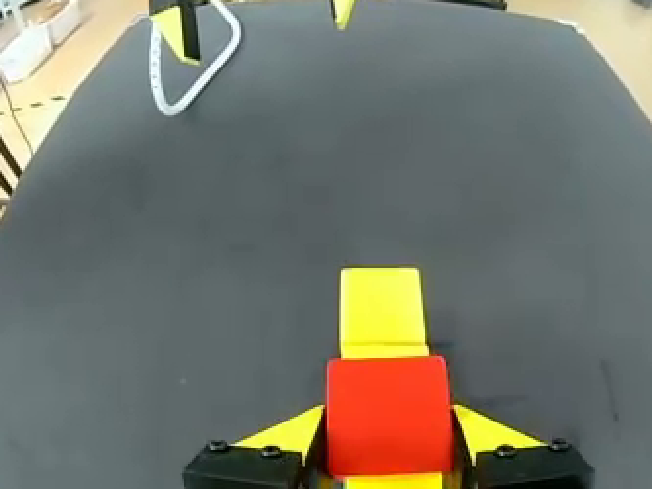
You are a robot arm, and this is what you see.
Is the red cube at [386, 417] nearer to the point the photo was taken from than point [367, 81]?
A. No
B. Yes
B
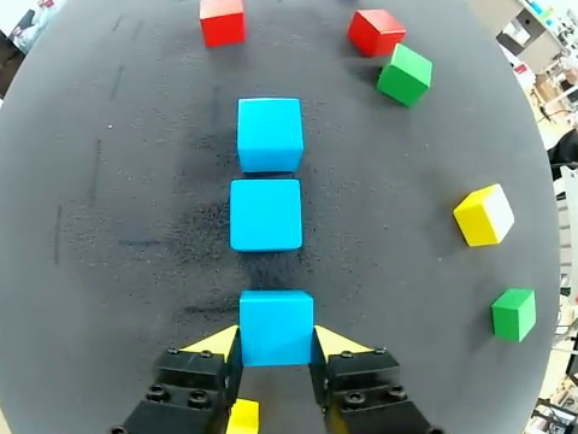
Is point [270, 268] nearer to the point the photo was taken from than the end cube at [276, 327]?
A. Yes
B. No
B
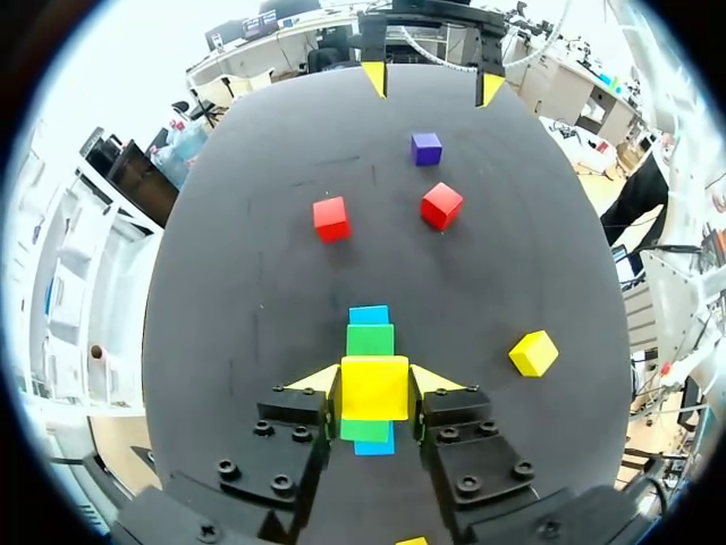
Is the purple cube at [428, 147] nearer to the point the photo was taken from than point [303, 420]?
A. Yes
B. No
B
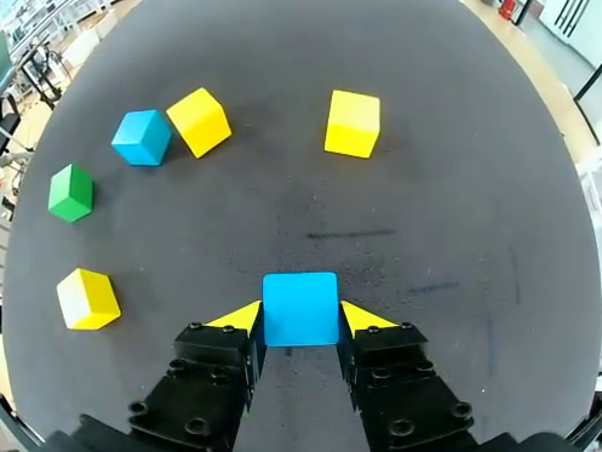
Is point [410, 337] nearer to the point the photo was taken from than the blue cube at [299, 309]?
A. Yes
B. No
A
